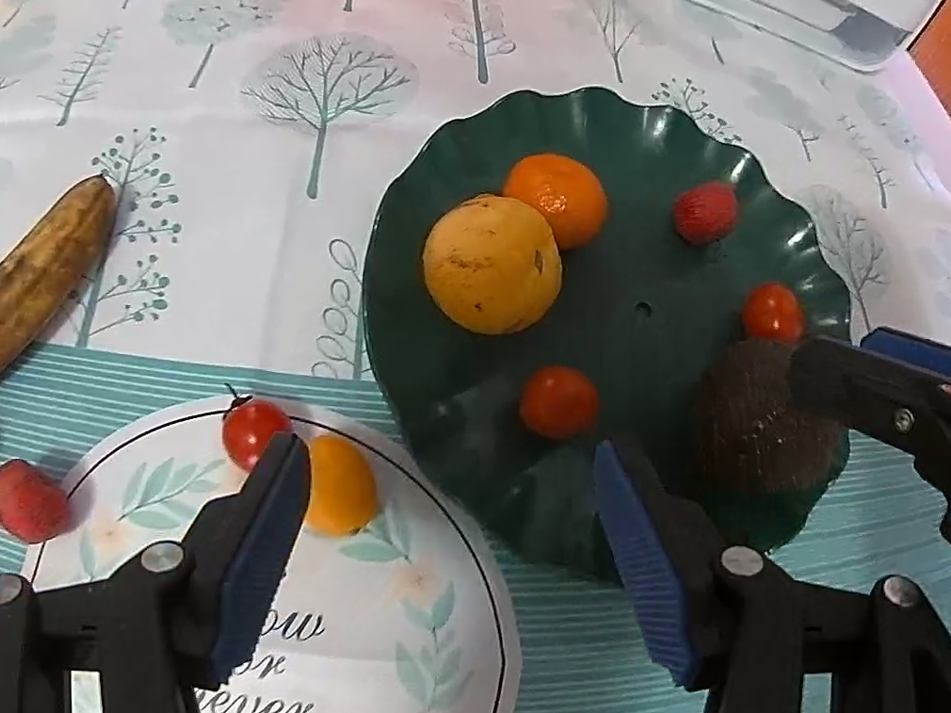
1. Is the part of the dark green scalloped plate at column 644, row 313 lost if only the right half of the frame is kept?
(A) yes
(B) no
(B)
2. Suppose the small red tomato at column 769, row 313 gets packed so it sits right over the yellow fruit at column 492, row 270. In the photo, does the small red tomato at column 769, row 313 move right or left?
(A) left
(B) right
(A)
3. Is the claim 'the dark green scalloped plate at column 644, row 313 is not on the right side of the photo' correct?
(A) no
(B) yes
(A)
